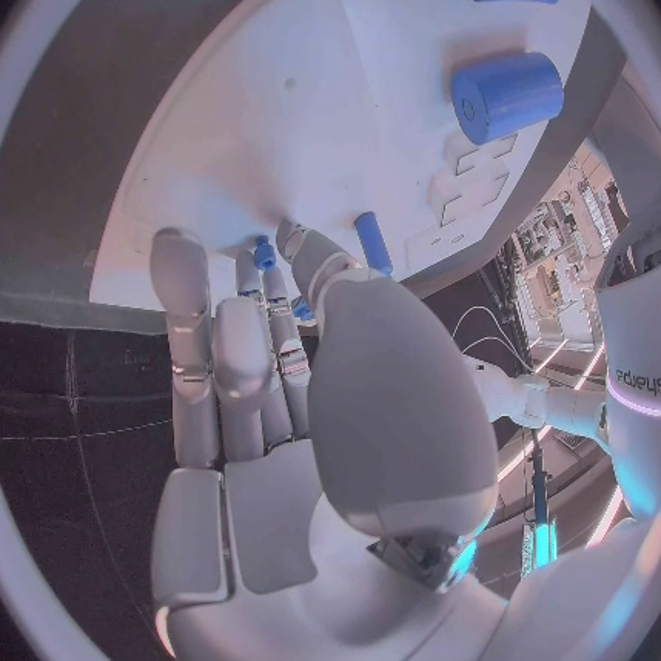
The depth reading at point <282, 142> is 8.0 cm.
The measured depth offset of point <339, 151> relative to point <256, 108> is 3.4 cm.
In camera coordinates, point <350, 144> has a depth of 9.3 cm.
